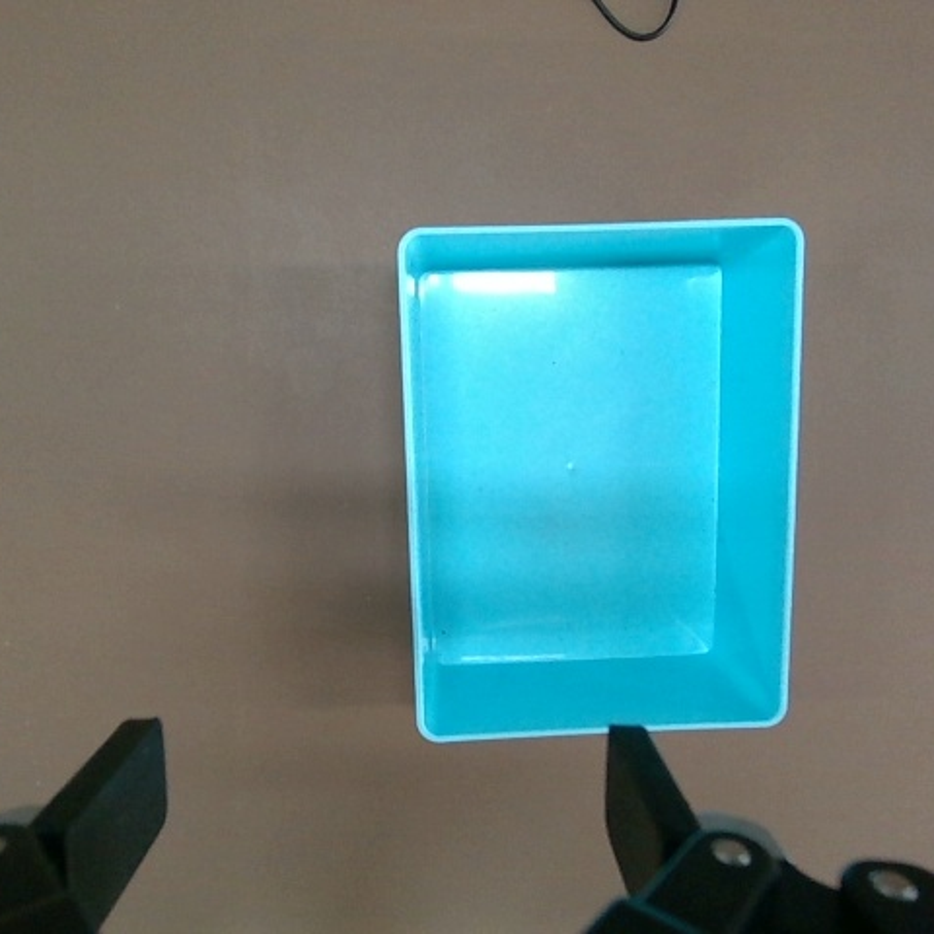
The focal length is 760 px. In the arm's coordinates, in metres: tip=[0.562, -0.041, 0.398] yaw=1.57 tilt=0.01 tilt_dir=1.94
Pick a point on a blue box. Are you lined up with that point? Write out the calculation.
Blue box: pixel (763, 469)
Where the gripper would land: (414, 510)
Error right in the image ≈ 0.233 m
Error up in the image ≈ 0.018 m
Image right, in the arm's axes = (cos(yaw), sin(yaw)) = (cos(1.57), sin(1.57)) = (0.001, 1.000)
Image up, in the arm's axes = (-sin(yaw), cos(yaw)) = (-1.000, 0.001)
Move = error right * image right + error up * image up = 0.233 * (0.001, 1.000) + 0.018 * (-1.000, 0.001) = (-0.018, 0.233) m
New position = tip + move = (0.562, -0.041) + (-0.018, 0.233) = (0.544, 0.192) m
Distance to move = sqrt((-0.018)^2 + 0.233^2) = 0.234 m
Lined up (within 0.02 m)? 0.234 >= 0.02, so no
